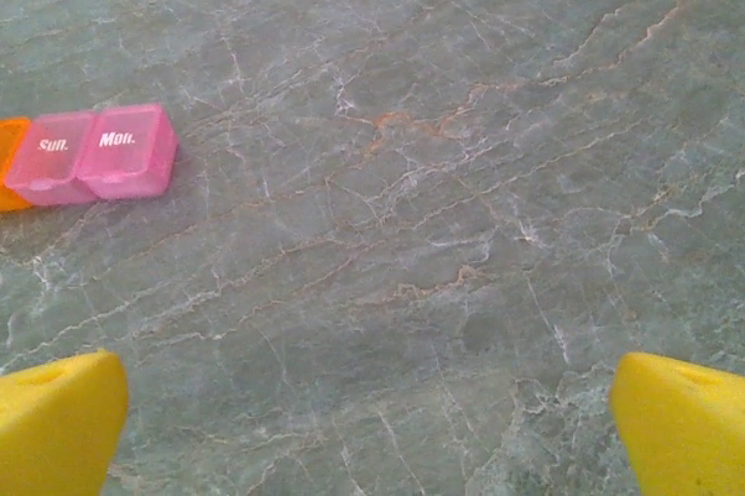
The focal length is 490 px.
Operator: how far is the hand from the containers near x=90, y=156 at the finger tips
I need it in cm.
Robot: The gap is 15.5 cm.
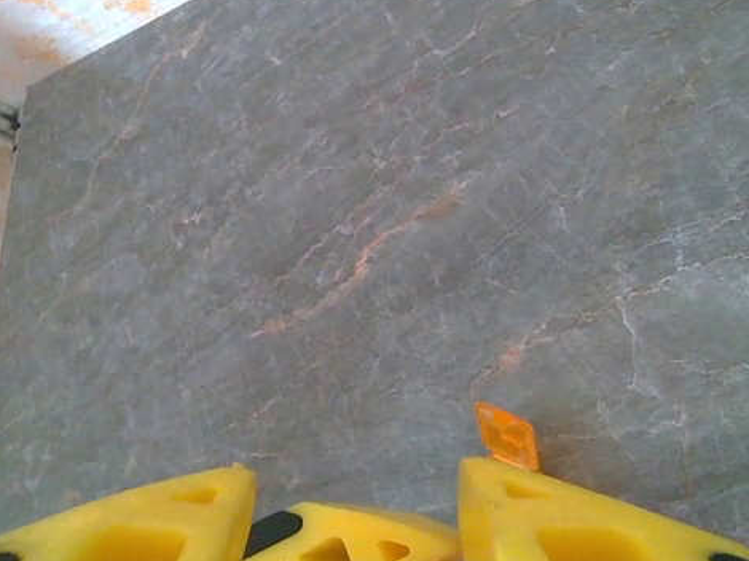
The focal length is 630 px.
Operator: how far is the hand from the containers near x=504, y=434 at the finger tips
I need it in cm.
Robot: The gap is 20.3 cm.
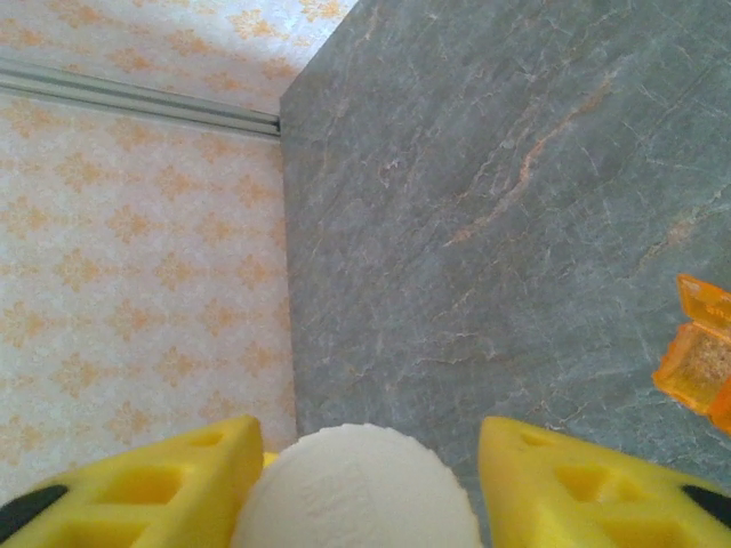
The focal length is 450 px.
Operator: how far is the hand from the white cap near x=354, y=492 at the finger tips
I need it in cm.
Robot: The gap is 1.9 cm.
